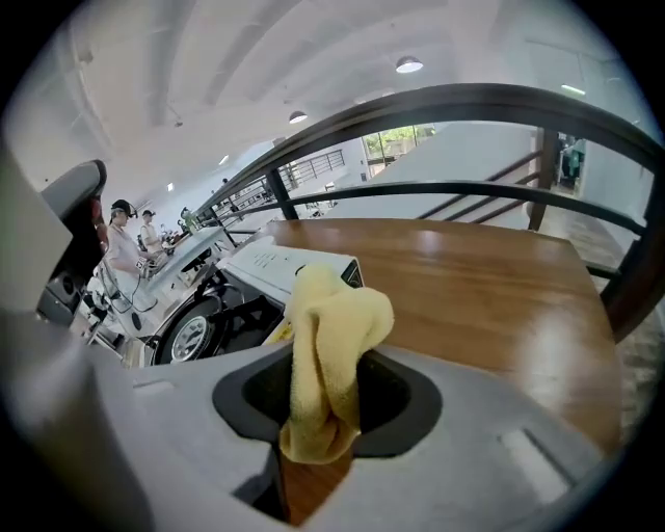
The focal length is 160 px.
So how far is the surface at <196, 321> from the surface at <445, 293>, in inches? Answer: ~13.2in
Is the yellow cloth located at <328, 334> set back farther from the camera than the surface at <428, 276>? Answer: No
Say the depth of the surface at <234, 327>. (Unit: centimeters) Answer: ~14.8cm
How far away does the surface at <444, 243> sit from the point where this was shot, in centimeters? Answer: ~24.7cm
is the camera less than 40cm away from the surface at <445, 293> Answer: Yes
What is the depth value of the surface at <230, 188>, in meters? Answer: ~0.879m
